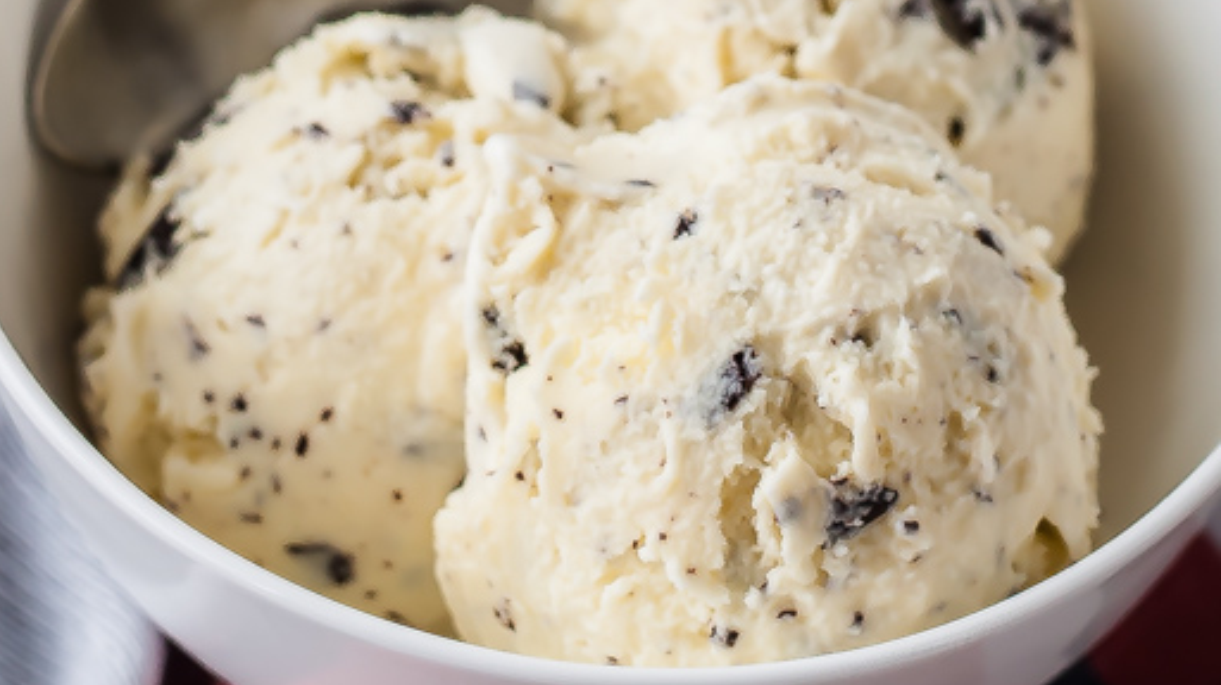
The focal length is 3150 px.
Q1. Measure the width of the vanilla ice cream scoop seen at x=755, y=388 from the image. Reply in plain English.
A1. The vanilla ice cream scoop seen at x=755, y=388: about 0.047 m.

